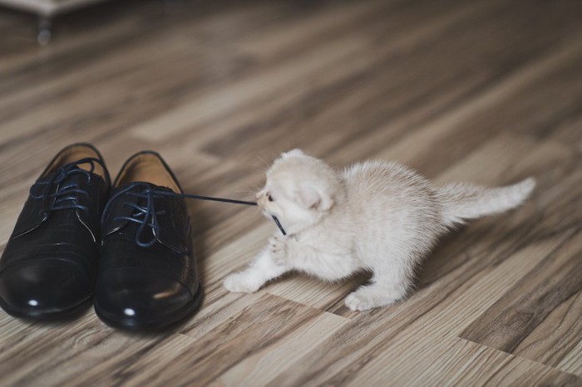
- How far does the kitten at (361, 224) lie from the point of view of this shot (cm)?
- It's about 116.5 centimetres away.
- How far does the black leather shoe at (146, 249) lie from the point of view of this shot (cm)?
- It's about 117.7 centimetres away.
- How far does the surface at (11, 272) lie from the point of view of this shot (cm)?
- It's about 114.1 centimetres away.
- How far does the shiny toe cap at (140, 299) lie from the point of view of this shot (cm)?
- It's about 112.1 centimetres away.
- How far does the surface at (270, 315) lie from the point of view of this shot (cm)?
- It's about 120.5 centimetres away.
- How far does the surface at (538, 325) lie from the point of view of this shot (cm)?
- It's about 119.9 centimetres away.
